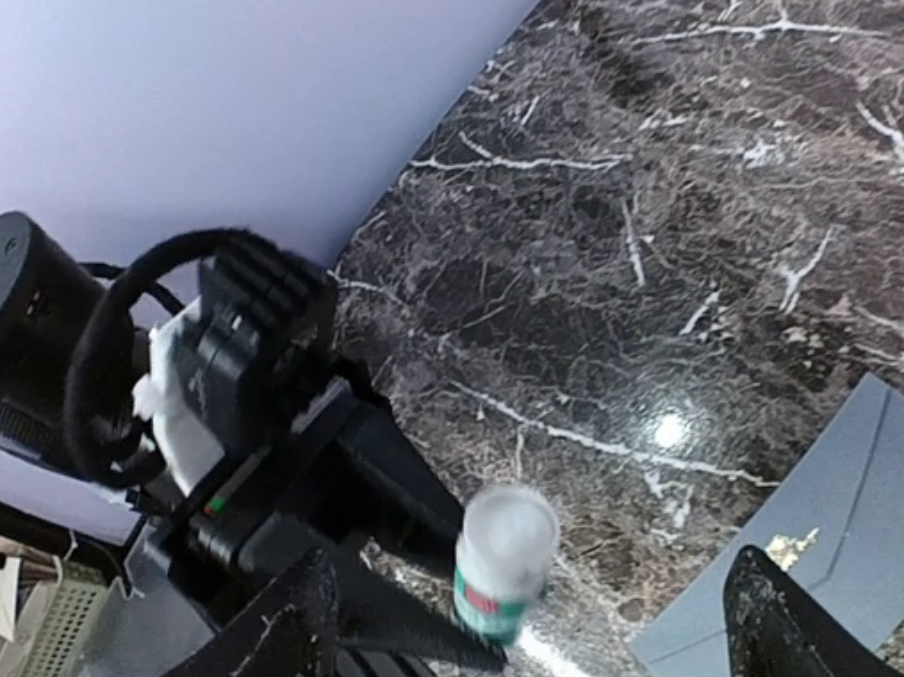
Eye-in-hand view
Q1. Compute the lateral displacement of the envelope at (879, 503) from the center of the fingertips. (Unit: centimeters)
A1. 19.4 cm to the right

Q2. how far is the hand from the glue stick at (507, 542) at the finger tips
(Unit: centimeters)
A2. ~3.4 cm

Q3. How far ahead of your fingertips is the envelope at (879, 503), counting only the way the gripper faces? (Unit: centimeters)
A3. ~14.1 cm

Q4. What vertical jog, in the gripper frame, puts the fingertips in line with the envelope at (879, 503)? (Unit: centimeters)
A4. 15.1 cm down

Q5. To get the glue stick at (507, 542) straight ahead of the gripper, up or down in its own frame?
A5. down

